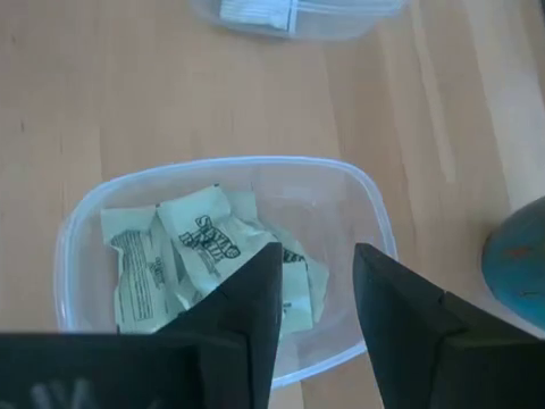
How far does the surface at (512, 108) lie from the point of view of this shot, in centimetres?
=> approx. 29.8 cm
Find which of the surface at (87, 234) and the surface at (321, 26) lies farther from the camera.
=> the surface at (321, 26)
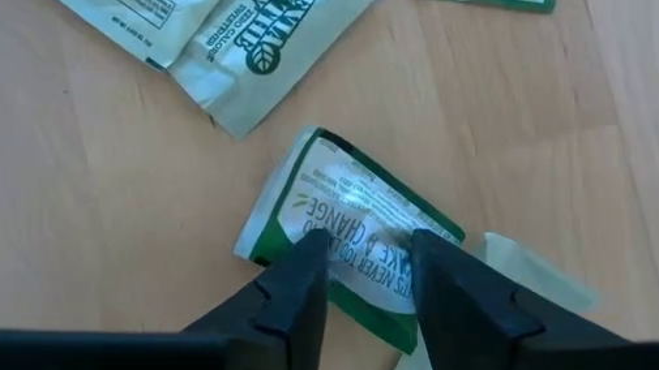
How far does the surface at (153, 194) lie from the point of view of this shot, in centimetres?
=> approx. 10.8 cm
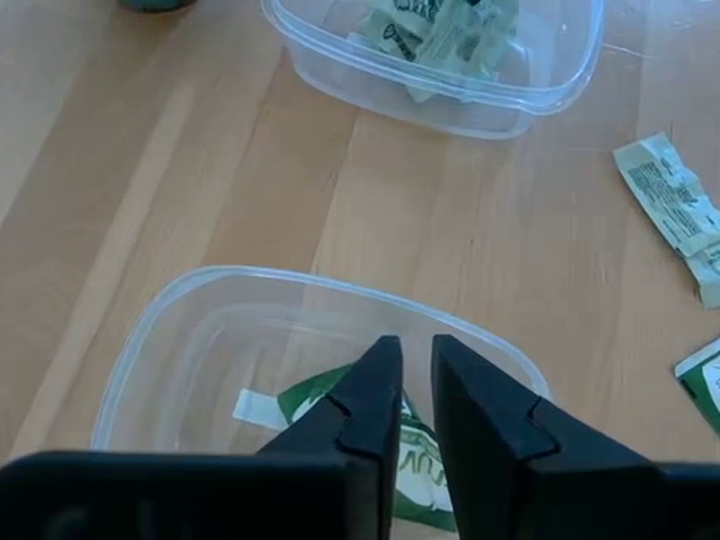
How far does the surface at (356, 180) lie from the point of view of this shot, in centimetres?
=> approx. 23.3 cm
